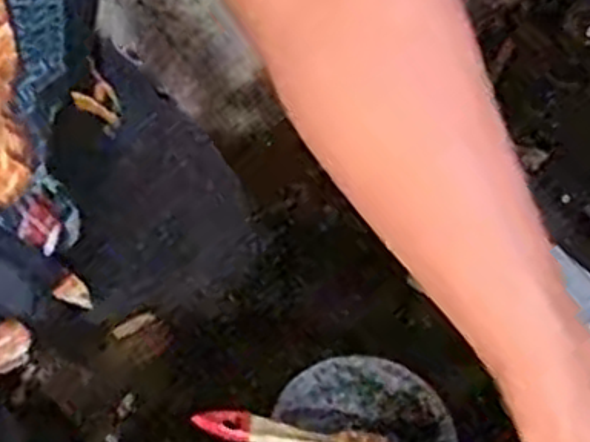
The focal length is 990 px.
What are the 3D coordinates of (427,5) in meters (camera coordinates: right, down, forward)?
(0.050, -0.080, 0.373)

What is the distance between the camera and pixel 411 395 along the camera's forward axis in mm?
706

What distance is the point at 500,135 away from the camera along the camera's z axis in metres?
0.391

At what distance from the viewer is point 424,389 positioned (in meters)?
0.705

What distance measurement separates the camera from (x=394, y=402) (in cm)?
70.7

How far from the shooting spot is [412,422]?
70.2 centimetres

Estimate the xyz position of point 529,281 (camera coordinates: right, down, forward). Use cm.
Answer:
(9.4, 2.4, 39.6)

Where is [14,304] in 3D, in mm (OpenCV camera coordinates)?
(-139, 42, 487)

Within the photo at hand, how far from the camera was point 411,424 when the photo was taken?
70.2cm

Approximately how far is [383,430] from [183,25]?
60.9cm

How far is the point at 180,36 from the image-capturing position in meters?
1.152

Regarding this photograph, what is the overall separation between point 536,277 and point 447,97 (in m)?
0.081

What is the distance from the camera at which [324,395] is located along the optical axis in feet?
2.329

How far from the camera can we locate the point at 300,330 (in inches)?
34.90
